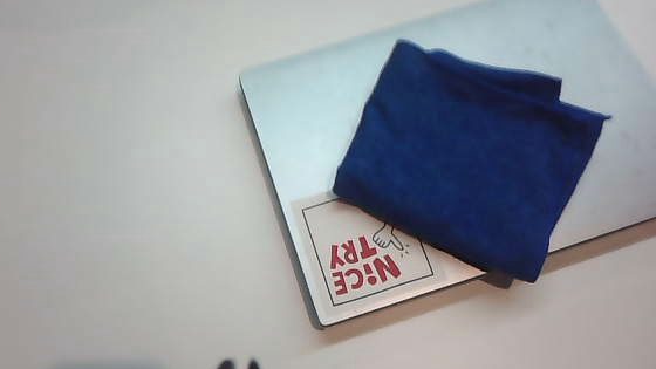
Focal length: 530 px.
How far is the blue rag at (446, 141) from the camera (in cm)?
38.3
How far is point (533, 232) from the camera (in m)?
0.37
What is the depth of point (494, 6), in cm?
47.6
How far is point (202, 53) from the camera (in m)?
0.49
